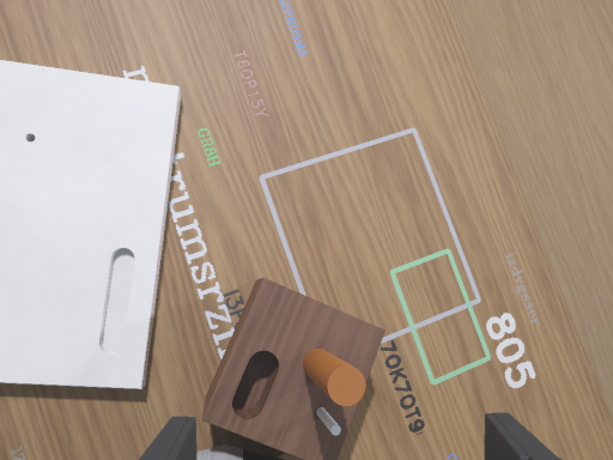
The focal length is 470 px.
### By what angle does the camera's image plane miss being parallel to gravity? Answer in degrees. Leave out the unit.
77

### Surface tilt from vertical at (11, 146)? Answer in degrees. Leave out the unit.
90

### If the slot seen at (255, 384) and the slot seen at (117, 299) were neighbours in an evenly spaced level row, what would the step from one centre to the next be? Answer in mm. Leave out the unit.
92

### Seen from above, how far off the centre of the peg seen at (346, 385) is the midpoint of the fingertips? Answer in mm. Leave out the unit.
16

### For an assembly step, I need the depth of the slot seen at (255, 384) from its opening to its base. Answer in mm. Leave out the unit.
23

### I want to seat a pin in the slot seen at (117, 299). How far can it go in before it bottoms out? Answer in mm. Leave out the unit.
6

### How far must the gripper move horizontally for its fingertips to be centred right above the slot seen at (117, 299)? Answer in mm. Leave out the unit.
107

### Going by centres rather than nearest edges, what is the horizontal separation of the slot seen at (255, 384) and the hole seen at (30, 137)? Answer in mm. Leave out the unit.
196

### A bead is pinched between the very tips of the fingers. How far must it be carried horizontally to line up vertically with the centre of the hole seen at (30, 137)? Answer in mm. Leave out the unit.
207

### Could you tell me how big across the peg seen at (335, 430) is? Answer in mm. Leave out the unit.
5

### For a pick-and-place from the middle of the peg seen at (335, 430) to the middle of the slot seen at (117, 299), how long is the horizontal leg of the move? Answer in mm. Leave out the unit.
130

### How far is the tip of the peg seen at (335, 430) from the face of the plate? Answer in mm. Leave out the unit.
34

